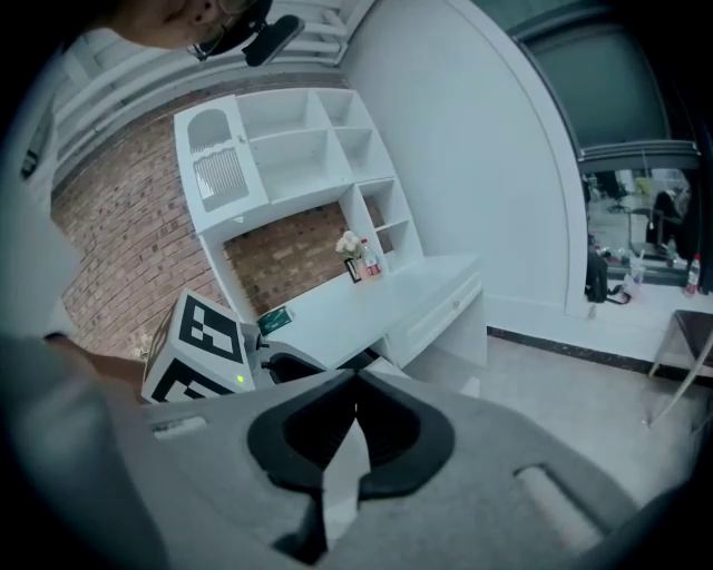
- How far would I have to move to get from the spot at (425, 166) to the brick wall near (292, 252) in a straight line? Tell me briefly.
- 107.3 cm
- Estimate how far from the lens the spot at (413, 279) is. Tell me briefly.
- 72.3 cm from the camera.
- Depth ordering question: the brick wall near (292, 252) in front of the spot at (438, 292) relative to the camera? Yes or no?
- No
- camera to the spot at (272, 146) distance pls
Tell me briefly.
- Its depth is about 64.0 cm.
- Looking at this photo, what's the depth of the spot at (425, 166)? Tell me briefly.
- About 99.1 cm from the camera.
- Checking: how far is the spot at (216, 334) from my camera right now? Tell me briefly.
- Depth: 10.4 cm.
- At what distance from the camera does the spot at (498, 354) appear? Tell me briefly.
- Around 92.0 cm.
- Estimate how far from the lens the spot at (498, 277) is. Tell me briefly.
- Roughly 90.4 cm from the viewpoint.
